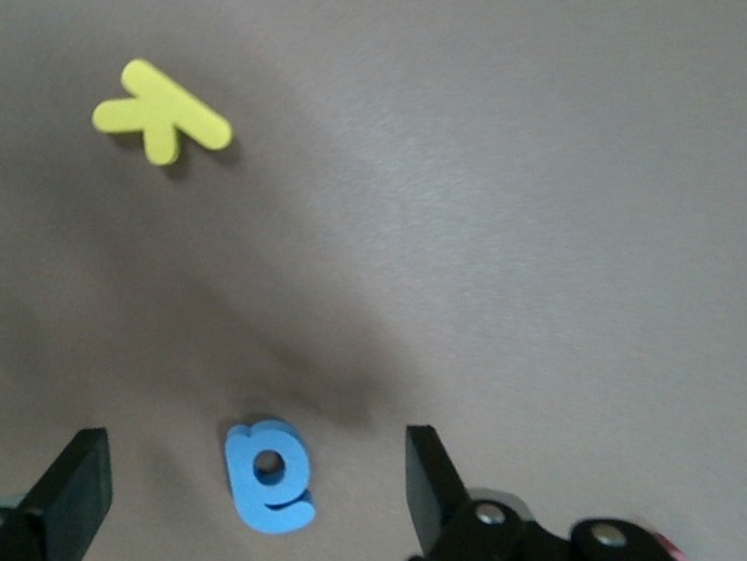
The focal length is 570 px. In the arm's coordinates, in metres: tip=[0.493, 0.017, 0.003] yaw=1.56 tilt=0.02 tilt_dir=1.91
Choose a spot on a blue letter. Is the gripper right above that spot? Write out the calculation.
Blue letter: pixel (268, 474)
Where the gripper would land: (258, 438)
Offset right in the image ≈ 0.002 m
Offset up in the image ≈ -0.015 m
Image right, in the arm's axes = (cos(yaw), sin(yaw)) = (cos(1.56), sin(1.56)) = (0.011, 1.000)
Image up, in the arm's axes = (-sin(yaw), cos(yaw)) = (-1.000, 0.011)
Move = offset right · image right + offset up · image up = 0.002 · (0.011, 1.000) + (-0.015) · (-1.000, 0.011) = (0.015, 0.002) m
Goal = tip + move = (0.493, 0.017) + (0.015, 0.002) = (0.508, 0.019) m
Length of the move = √(0.015² + 0.002²) = 0.015 m
Lined up (within 0.02 m)? 0.015 < 0.02, so yes
